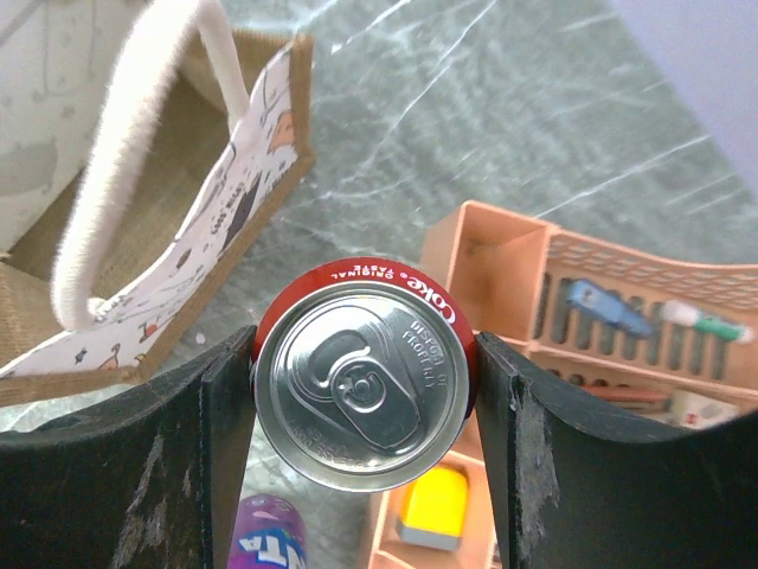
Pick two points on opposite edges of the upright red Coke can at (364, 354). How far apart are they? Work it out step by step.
True size ~ 5.9 cm
Opposite edges: (364, 257), (364, 492)
Apparent size = 492 - 257 = 235 px
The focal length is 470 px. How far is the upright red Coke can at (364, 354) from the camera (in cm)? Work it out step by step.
Depth = focal length * true size / apparent size = 470 * 5.9 / 235 = 11.8 cm
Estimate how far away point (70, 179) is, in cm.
32.9
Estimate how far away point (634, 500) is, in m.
0.058
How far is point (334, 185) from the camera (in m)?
0.378
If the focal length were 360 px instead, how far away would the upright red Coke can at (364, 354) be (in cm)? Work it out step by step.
Depth = focal length * true size / apparent size = 360 * 5.9 / 235 = 9.0 cm
